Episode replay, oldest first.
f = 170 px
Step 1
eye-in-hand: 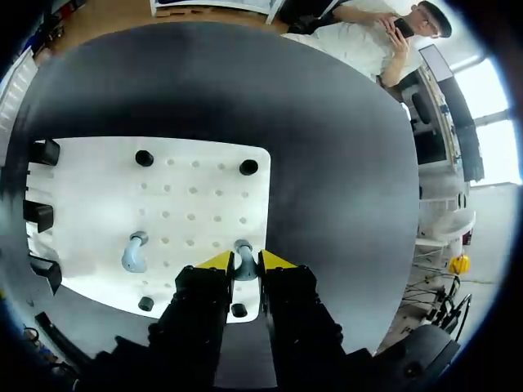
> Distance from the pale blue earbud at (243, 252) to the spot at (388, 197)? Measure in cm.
23.6
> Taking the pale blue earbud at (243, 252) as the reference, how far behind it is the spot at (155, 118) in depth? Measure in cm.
2.3
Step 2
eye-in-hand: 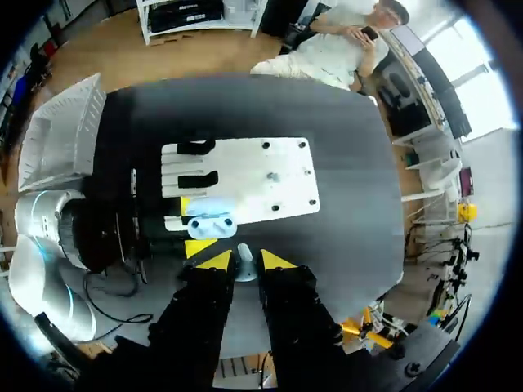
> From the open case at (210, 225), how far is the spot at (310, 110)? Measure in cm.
36.5
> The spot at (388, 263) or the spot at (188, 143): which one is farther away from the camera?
spot at (388, 263)
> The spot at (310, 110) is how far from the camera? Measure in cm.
37.8
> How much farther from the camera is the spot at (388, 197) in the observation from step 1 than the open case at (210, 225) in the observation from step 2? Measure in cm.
3.6
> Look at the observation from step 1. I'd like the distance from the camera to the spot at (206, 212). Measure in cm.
12.8
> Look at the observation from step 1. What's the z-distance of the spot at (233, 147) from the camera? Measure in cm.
13.6
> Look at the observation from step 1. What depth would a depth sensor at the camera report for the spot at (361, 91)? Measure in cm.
20.5
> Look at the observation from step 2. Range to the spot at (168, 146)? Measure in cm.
29.1
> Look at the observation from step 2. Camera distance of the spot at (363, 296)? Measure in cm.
34.5
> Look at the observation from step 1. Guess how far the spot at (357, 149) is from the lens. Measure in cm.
18.5
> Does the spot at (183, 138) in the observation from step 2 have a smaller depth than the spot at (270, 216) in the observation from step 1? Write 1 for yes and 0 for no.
0
